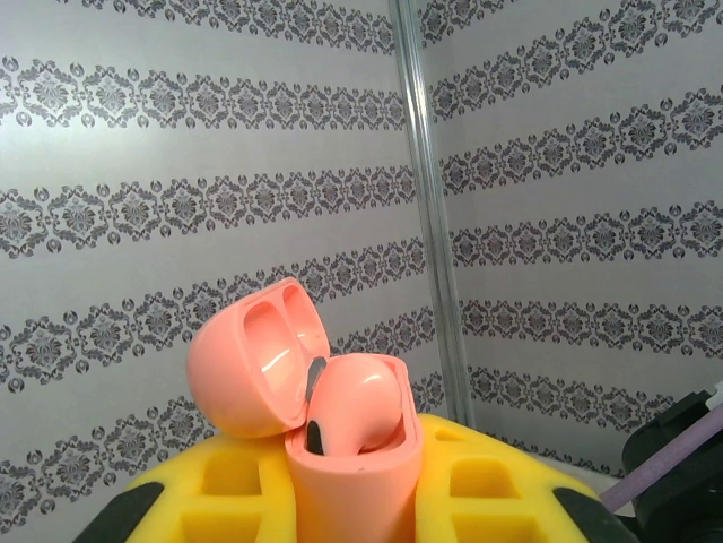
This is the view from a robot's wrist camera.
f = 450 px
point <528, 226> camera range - 73 centimetres
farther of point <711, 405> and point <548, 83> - point <548, 83>
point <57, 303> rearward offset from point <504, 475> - 41 centimetres
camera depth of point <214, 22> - 60 centimetres
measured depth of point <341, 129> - 74 centimetres
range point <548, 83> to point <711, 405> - 57 centimetres
